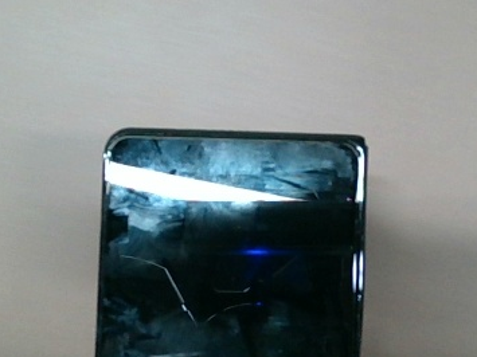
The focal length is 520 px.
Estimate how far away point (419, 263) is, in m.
0.20
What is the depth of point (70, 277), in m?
0.21
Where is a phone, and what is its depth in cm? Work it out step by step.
Position in the image: (230, 290)
Edge pixels: (96, 326), (358, 335)
Size in the image = √((358 - 96)² + (335 - 326)²) = 262 px
Actual size ≈ 6.6 cm
Distance from the camera = focal length × actual size / size in the image = 520 × 6.6 / 262 = 13.1 cm
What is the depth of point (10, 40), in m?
0.20
